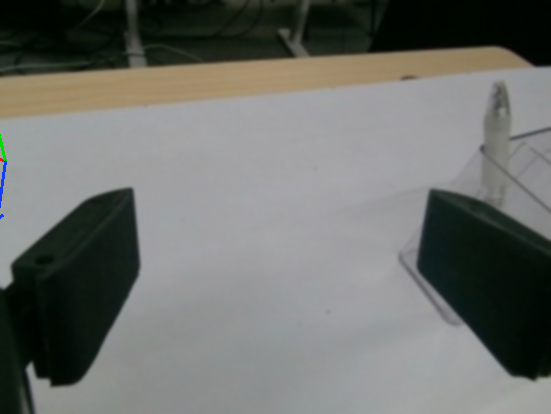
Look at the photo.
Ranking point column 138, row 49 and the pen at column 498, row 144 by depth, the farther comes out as point column 138, row 49.
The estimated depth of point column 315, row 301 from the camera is 238 millimeters.
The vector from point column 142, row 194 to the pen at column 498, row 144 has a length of 223 millimeters.
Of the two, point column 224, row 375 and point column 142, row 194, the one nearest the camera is point column 224, row 375.
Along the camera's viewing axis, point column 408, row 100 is 419 millimeters out.
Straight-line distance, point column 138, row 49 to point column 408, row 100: 1482 millimeters.
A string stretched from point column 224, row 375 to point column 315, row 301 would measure 73 millimeters.
